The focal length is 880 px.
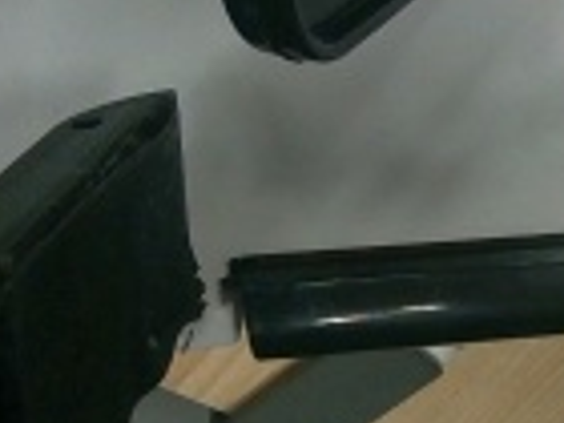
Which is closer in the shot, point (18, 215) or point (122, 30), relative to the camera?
point (18, 215)

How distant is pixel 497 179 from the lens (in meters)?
0.122

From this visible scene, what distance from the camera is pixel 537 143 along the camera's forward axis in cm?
11.8

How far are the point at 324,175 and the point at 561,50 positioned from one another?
0.121 ft

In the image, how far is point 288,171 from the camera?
123 millimetres

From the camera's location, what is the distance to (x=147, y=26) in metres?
0.112

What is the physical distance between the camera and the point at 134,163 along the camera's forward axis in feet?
0.278

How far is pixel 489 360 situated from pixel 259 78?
0.090m

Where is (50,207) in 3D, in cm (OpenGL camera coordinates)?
(-1.8, 0.1, -7.5)

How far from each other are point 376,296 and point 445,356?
0.050m

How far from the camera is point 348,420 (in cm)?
18.1

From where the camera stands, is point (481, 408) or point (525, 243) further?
point (481, 408)

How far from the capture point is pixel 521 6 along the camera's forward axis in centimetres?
10.7

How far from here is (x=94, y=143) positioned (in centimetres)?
8.4

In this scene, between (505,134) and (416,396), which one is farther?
(416,396)

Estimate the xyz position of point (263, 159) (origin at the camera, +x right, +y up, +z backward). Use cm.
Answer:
(-0.2, 0.7, -12.2)

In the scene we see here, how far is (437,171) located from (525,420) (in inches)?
3.46

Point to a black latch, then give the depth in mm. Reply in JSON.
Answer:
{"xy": [461, 292], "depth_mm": 129}
